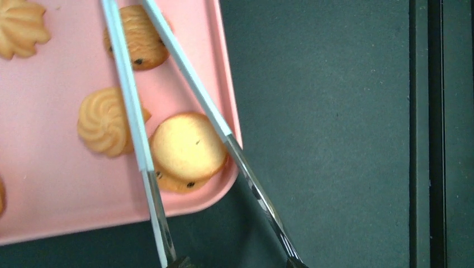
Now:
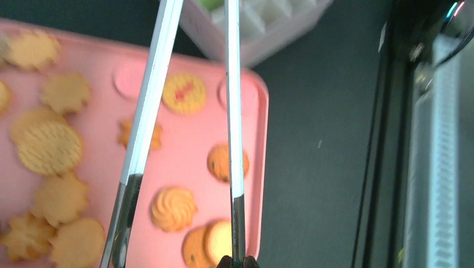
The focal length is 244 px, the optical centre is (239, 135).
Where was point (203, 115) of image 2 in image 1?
out of view
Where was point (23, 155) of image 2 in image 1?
out of view
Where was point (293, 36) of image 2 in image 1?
out of view
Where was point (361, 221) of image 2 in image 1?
[424, 66]
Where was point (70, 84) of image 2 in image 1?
out of view
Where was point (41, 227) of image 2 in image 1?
out of view
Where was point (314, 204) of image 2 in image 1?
[337, 60]
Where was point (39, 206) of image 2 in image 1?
out of view
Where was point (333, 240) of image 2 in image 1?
[380, 107]
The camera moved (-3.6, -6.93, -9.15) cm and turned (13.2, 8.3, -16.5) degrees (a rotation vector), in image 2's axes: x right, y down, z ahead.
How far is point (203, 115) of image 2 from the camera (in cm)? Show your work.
In image 1: out of view, so can't triangulate
Depth by eye ≈ 26.2 cm
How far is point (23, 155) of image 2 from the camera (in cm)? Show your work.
In image 1: out of view, so can't triangulate
Depth by eye ≈ 20.1 cm
